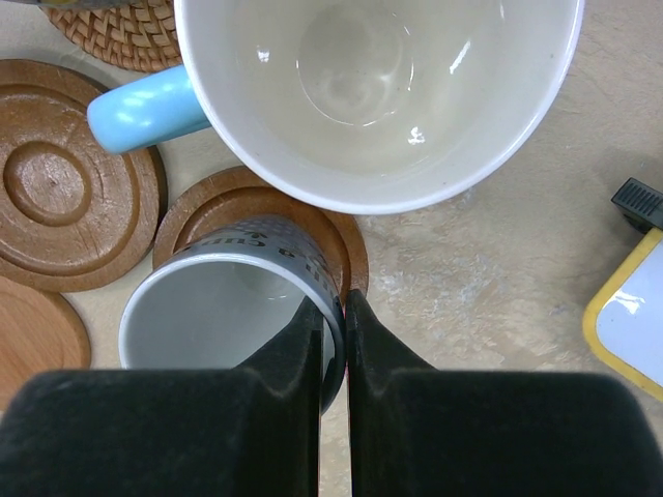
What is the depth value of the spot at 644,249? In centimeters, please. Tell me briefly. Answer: The spot at 644,249 is at a depth of 18.9 cm.
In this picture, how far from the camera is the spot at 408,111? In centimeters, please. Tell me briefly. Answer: Relative to the camera, the spot at 408,111 sits at a depth of 17.2 cm.
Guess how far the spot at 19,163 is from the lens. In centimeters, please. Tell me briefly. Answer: The camera sees the spot at 19,163 at a depth of 19.1 cm.
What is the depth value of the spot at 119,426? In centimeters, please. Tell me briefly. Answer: The camera is separated from the spot at 119,426 by 3.2 cm.
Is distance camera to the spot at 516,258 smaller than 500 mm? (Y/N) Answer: Y
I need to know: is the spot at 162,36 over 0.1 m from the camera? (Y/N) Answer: Y
